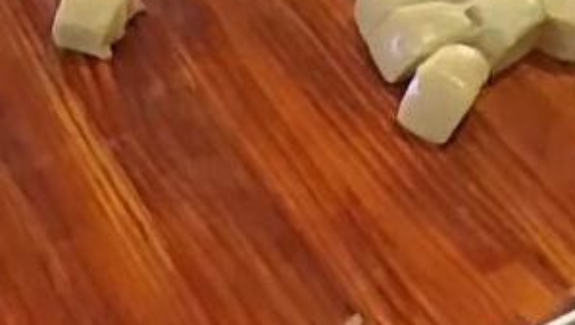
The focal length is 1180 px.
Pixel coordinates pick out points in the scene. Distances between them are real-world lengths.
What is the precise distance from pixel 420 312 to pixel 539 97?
21.7 centimetres

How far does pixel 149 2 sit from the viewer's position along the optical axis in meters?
0.932

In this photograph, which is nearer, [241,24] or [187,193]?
[187,193]

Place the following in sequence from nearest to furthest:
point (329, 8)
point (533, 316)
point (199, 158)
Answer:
point (533, 316)
point (199, 158)
point (329, 8)

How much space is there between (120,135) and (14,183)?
0.079 metres

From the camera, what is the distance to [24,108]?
0.868 m

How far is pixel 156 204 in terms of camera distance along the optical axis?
802 mm

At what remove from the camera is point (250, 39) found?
92.3 centimetres

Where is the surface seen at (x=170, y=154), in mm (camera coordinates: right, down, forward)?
(-81, -6, 824)

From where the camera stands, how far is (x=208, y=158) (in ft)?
2.691

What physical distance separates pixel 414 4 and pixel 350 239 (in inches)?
8.05

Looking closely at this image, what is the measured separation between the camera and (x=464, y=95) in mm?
832

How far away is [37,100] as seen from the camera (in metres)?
0.874

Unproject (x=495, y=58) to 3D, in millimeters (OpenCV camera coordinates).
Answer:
(154, -77, 868)

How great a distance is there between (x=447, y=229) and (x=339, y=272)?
0.259ft

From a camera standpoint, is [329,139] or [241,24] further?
[241,24]

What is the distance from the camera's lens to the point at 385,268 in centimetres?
77.5

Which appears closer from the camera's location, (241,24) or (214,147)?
(214,147)

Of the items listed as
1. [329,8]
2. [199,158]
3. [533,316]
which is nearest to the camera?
[533,316]

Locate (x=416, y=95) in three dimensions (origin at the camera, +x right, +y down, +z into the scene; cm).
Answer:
(9.2, -4.8, 84.3)

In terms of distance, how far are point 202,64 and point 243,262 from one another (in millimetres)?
178

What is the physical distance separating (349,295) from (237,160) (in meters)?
0.128

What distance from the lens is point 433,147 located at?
32.94 inches
